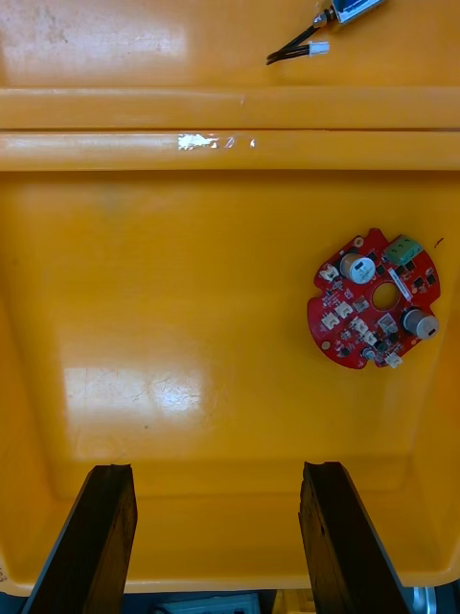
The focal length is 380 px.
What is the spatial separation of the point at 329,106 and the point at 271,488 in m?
0.294

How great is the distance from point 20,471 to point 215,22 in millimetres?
310

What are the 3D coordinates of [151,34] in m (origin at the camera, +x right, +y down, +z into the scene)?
(-0.035, -0.135, 0.191)

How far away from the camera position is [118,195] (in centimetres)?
22.1

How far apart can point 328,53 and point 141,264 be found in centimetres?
15.7

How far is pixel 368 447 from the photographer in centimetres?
30.5

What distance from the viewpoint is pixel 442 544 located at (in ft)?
0.921

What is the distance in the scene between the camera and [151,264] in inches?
9.40

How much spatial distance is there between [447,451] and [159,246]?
251 mm

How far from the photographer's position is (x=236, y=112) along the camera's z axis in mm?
148

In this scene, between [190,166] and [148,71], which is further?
[148,71]

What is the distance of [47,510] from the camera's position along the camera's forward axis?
12.01 inches

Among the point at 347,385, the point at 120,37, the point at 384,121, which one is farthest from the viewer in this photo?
the point at 347,385

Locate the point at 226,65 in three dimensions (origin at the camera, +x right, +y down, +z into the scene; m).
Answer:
(0.003, -0.123, 0.198)

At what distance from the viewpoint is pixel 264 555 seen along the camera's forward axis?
27.9 cm

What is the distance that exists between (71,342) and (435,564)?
314mm

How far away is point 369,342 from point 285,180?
118 millimetres

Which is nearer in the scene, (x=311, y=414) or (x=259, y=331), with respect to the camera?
(x=259, y=331)

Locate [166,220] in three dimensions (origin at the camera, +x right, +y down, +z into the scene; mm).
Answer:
(-33, -47, 228)

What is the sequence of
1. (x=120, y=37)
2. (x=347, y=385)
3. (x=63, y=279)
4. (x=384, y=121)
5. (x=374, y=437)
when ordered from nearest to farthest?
(x=384, y=121) → (x=120, y=37) → (x=63, y=279) → (x=347, y=385) → (x=374, y=437)

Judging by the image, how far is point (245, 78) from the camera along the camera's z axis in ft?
0.657

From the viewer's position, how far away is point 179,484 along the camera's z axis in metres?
0.316

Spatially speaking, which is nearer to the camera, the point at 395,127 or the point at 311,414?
the point at 395,127
